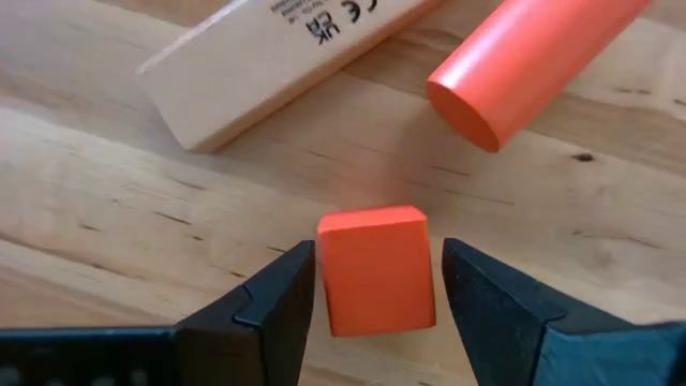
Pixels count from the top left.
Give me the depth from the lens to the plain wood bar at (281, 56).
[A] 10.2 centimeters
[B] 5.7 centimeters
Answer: [A] 10.2 centimeters
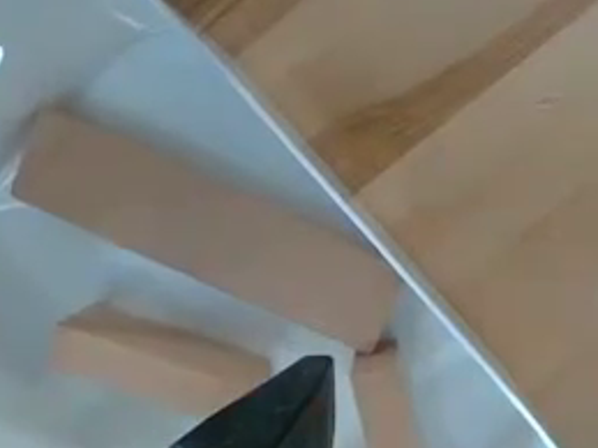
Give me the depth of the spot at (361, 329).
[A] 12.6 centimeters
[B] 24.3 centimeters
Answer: [B] 24.3 centimeters
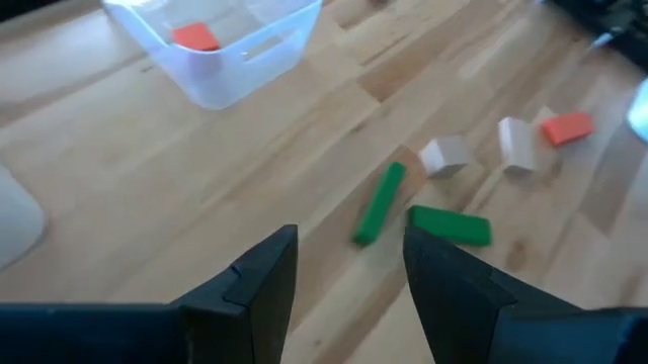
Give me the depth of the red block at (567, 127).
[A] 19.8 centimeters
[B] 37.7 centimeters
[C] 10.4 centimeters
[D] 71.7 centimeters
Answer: [B] 37.7 centimeters
